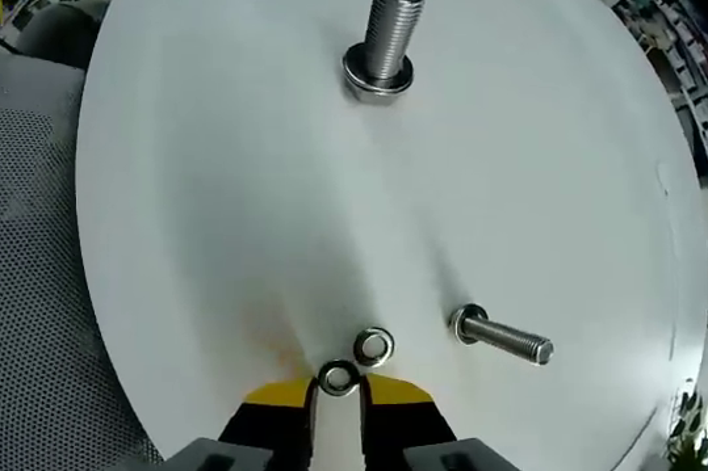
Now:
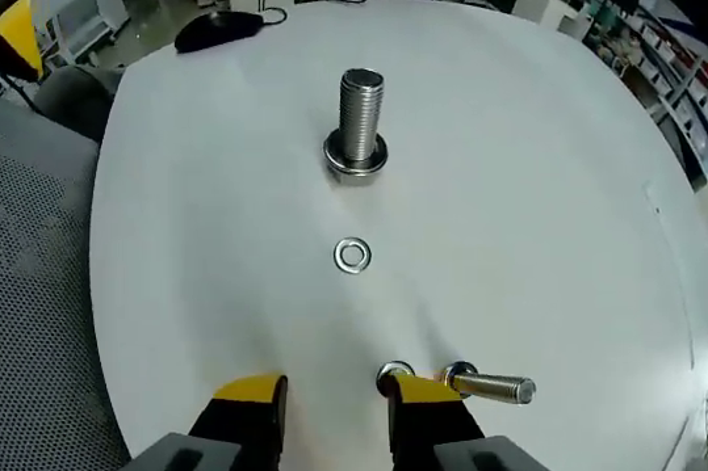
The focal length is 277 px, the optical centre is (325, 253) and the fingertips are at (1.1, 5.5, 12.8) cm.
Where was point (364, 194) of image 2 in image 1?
[385, 116]
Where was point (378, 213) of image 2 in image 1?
[398, 137]
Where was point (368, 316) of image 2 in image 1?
[381, 252]
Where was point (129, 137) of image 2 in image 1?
[120, 59]
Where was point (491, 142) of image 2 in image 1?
[517, 81]
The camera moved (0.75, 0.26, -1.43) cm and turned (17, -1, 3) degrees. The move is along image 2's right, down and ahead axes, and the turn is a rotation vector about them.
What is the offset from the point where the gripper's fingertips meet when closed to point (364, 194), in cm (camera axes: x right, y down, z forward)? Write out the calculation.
Same point in image 1: (385, 116)
Lens distortion: too large to triangulate
Depth by eye ≈ 16.0 cm
Right of the camera = (x − centre x) × depth ÷ focal length = (364 − 325) × 16.0 ÷ 277 = 2.3 cm
Down from the camera = (y − centre y) × depth ÷ focal length = (194 − 253) × 16.0 ÷ 277 = -3.4 cm
From the fingertips = (right, down, depth) − fingertips = (2.3, -3.4, 16.0) − (1.1, 5.5, 12.8) = (1.2, -8.9, 3.2) cm
Would the fingertips close on that exact spot? no
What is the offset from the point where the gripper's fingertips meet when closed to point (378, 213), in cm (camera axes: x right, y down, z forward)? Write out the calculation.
Same point in image 1: (398, 137)
Lens distortion: too large to triangulate
Depth by eye ≈ 15.5 cm
Right of the camera = (x − centre x) × depth ÷ focal length = (378 − 325) × 15.5 ÷ 277 = 3.0 cm
Down from the camera = (y − centre y) × depth ÷ focal length = (213 − 253) × 15.5 ÷ 277 = -2.2 cm
From the fingertips = (right, down, depth) − fingertips = (3.0, -2.2, 15.5) − (1.1, 5.5, 12.8) = (1.9, -7.7, 2.7) cm
Would the fingertips close on that exact spot? no
